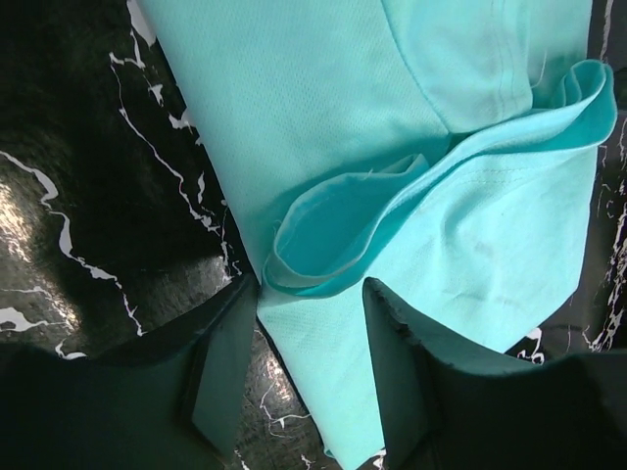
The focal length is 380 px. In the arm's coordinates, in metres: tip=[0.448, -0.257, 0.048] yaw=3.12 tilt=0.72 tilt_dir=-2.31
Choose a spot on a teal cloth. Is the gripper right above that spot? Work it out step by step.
Teal cloth: pixel (404, 142)
Going straight down, the gripper lands at: (310, 288)
Offset right in the image ~ 0.054 m
Offset up in the image ~ 0.052 m
Image right, in the arm's axes = (cos(yaw), sin(yaw)) = (cos(3.12), sin(3.12)) = (-1.000, 0.022)
Image up, in the arm's axes = (-sin(yaw), cos(yaw)) = (-0.022, -1.000)
Move = offset right * image right + offset up * image up = 0.054 * (-1.000, 0.022) + 0.052 * (-0.022, -1.000) = (-0.055, -0.051) m
New position = tip + move = (0.448, -0.257) + (-0.055, -0.051) = (0.393, -0.308) m
Length of the move = sqrt((-0.055)**2 + (-0.051)**2) = 0.075 m
Lined up (within 0.02 m)? 0.075 >= 0.02, so no
